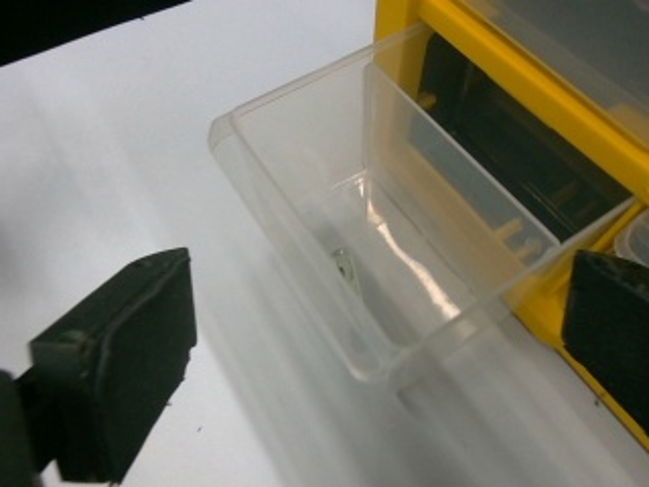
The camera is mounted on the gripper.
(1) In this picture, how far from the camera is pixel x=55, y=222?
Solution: That's 11.0 in.
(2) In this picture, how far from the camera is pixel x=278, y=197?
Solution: That's 6.0 in.
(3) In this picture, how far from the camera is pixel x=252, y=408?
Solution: That's 8.5 in.
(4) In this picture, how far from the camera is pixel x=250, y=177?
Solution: That's 6.5 in.
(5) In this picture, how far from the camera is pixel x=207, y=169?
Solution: That's 11.7 in.
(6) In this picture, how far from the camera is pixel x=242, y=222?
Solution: That's 10.8 in.
